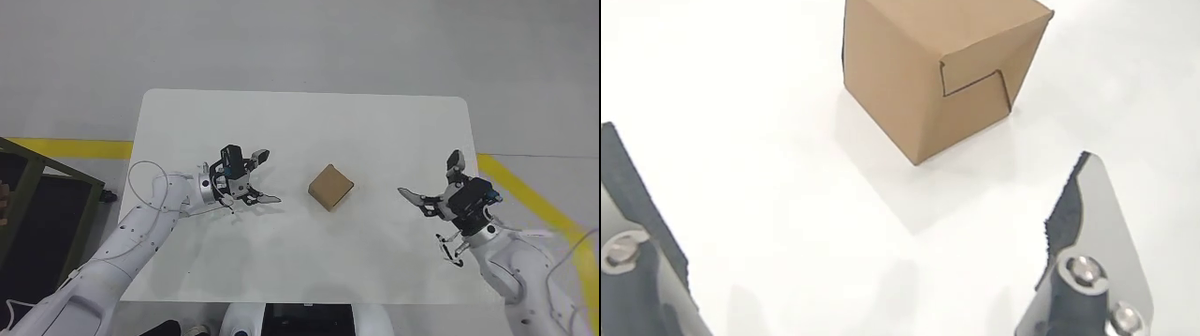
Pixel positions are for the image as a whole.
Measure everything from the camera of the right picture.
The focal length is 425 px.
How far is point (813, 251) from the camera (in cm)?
21.4
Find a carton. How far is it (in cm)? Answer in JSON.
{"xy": [939, 58], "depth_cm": 20.0}
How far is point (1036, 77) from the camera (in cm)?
30.8
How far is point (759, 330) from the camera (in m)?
0.186
